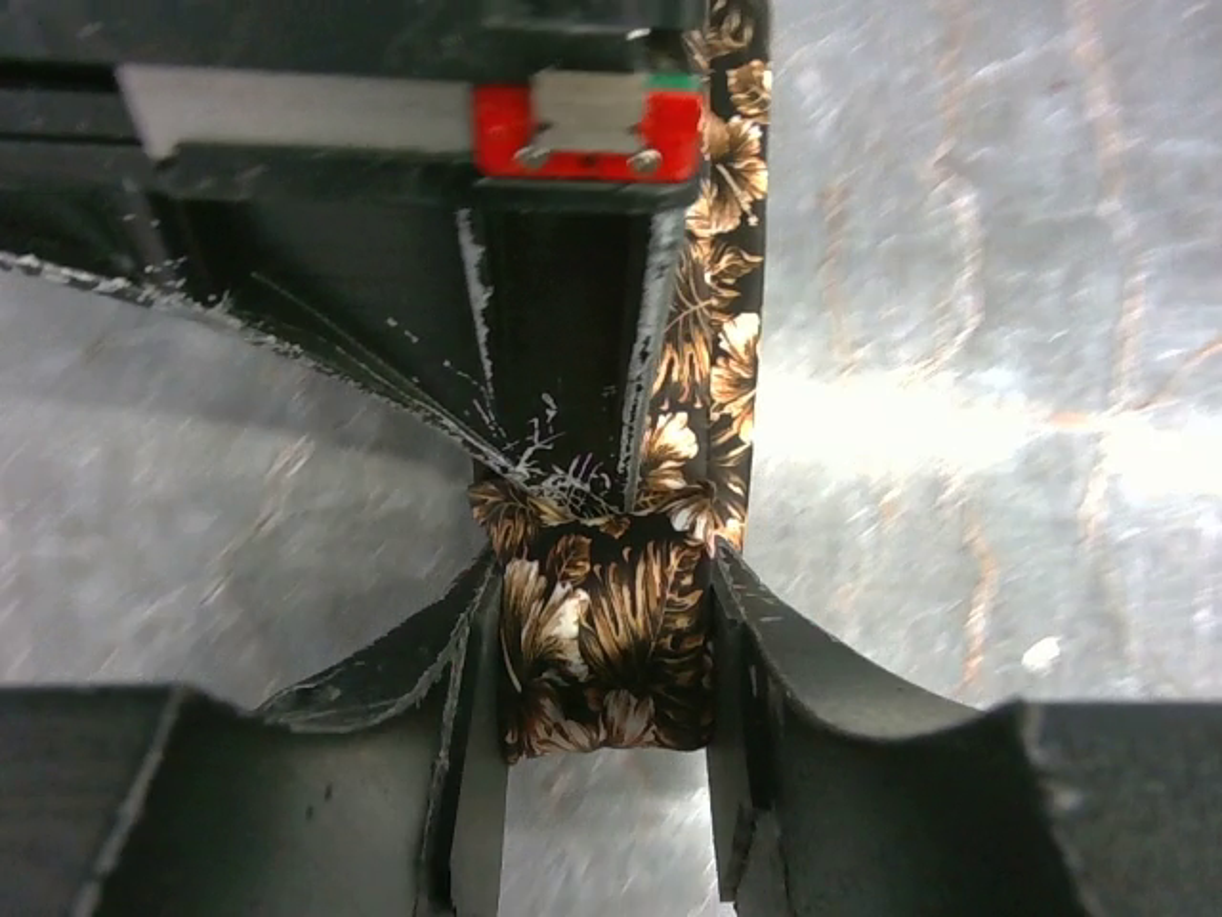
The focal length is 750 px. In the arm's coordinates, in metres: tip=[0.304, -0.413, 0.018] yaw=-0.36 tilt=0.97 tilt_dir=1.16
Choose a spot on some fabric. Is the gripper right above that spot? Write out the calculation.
Fabric: at (604, 610)
Where the gripper would land: (613, 554)
Error right in the picture ≈ -0.004 m
Error up in the picture ≈ -0.008 m
Picture right, in the arm's axes = (cos(yaw), sin(yaw)) = (cos(-0.36), sin(-0.36)) = (0.936, -0.352)
Picture up, in the arm's axes = (-sin(yaw), cos(yaw)) = (0.352, 0.936)
Move = error right * picture right + error up * picture up = -0.004 * (0.936, -0.352) + (-0.008) * (0.352, 0.936) = (-0.007, -0.006) m
New position = tip + move = (0.304, -0.413) + (-0.007, -0.006) = (0.297, -0.419) m
Distance to move = sqrt((-0.007)^2 + (-0.006)^2) = 0.009 m
Lined up (within 0.02 m)? 0.009 < 0.02, so yes
